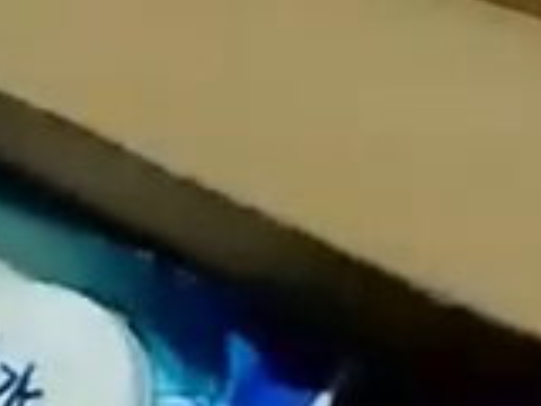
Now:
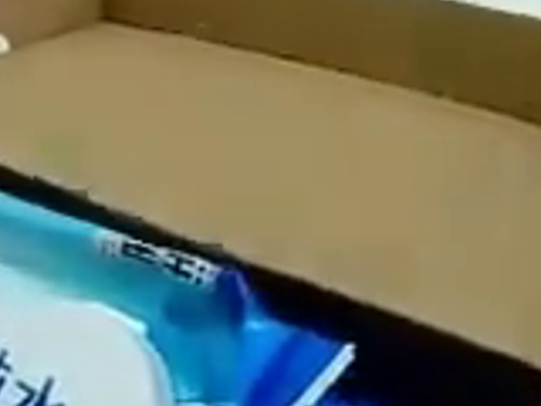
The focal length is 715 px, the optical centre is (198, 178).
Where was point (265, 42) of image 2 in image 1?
out of view
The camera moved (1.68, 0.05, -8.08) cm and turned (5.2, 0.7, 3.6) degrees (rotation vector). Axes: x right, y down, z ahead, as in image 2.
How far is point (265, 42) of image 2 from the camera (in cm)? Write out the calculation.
In image 1: out of view, so can't triangulate
Depth by eye ≈ 32.0 cm
